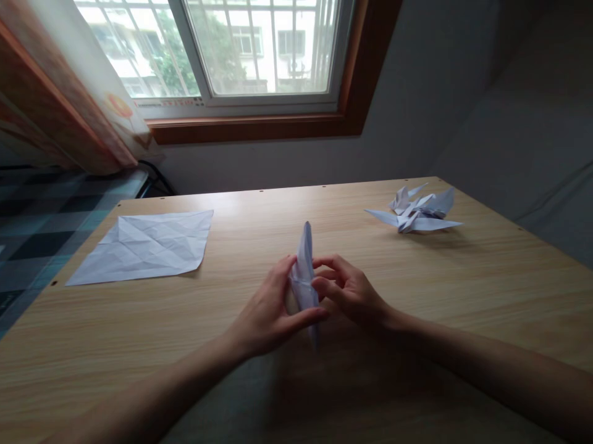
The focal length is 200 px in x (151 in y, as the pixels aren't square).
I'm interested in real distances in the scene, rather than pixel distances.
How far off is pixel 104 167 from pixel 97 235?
0.53 metres

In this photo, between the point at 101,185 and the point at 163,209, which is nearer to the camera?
the point at 163,209

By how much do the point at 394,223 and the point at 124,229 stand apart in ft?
1.84

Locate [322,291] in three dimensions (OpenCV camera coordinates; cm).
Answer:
(2.9, 10.3, 22.0)

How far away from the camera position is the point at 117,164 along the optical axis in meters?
0.72

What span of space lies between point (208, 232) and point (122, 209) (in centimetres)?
24.2

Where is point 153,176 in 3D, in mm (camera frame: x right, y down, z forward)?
(-648, -271, 879)

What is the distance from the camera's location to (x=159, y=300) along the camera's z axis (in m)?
0.29

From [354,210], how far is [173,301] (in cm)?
42.7

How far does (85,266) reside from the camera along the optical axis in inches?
13.06

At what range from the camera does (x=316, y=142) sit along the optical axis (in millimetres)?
993

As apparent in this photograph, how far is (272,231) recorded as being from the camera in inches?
16.64

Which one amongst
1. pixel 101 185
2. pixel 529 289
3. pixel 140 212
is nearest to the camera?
pixel 529 289

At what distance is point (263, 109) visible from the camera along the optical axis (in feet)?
2.91

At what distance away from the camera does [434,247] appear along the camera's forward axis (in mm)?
386

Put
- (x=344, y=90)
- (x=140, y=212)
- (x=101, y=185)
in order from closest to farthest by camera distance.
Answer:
(x=140, y=212) → (x=101, y=185) → (x=344, y=90)

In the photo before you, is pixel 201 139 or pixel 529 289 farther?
pixel 201 139

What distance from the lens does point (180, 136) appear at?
0.83 m

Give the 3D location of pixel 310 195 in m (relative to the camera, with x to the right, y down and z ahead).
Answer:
(0.038, -0.095, 0.532)

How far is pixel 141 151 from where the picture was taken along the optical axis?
813 millimetres

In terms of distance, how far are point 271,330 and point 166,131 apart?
1.00 metres

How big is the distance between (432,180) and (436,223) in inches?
11.43
